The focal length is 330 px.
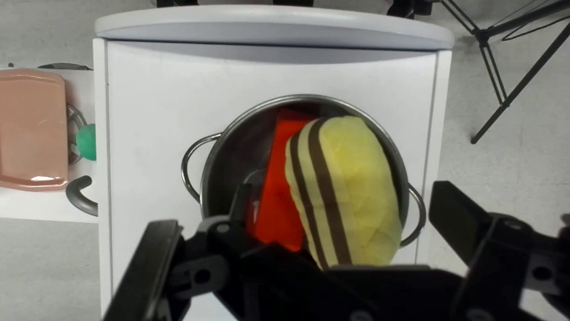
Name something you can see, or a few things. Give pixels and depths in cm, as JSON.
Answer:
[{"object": "yellow plush toy", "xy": [356, 191], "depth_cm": 16.6}]

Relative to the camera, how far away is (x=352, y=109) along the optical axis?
0.191m

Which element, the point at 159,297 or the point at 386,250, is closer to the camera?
the point at 159,297

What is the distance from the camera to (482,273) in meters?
0.084

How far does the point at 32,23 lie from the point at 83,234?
29.15 inches

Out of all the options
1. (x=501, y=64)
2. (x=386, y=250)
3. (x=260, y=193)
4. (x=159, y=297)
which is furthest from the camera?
(x=501, y=64)

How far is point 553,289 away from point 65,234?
143.8 centimetres

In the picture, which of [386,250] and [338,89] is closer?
[386,250]

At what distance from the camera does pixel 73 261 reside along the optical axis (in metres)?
1.222

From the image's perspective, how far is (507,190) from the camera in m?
1.042

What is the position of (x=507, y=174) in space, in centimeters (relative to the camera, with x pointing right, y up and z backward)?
(70.6, -4.5, -103.5)

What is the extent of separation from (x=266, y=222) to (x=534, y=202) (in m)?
1.161

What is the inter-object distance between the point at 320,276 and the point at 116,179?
225mm

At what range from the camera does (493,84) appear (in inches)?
35.42

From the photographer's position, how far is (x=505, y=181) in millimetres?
1038

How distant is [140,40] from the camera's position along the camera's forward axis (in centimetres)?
24.3

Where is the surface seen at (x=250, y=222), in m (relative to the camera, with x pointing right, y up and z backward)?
(-0.014, -0.026, -0.136)

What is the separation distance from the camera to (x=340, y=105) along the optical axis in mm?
190
